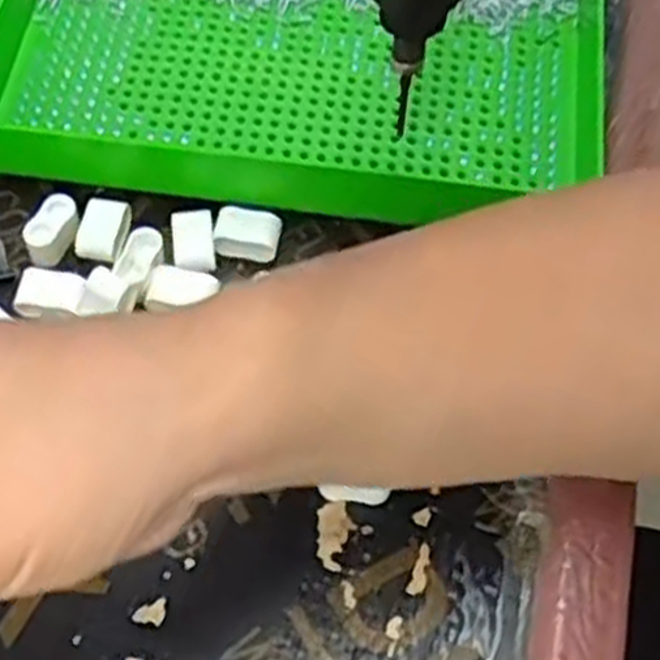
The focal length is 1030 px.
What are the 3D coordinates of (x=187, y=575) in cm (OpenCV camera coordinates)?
(-4.8, 8.3, 34.2)

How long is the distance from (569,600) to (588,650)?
16mm

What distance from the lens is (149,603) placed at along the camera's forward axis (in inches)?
13.21

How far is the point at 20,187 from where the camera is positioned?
0.413 meters

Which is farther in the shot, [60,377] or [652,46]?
[652,46]

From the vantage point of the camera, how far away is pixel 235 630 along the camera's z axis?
333 millimetres

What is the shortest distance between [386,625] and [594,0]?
284mm

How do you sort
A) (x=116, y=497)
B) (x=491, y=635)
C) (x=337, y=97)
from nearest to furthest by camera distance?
(x=116, y=497) → (x=491, y=635) → (x=337, y=97)

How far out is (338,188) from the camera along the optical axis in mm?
387

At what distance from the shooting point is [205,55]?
0.437 m

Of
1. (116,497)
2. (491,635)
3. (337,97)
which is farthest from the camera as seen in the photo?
(337,97)

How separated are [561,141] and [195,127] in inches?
5.84

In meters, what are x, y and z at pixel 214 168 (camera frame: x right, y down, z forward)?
(-0.044, -0.062, 0.391)

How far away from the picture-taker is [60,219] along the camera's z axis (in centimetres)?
39.5

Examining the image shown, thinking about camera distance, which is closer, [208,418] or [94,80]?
[208,418]

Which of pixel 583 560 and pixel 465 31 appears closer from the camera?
pixel 583 560

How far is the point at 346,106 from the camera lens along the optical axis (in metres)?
0.427

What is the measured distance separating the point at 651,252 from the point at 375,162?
0.141 meters

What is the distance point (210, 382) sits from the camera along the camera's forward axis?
0.230m

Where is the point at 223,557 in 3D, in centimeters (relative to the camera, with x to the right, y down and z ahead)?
(-3.6, 7.7, 34.6)

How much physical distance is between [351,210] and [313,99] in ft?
0.200

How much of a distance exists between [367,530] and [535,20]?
0.240 m

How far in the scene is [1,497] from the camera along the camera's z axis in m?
0.207
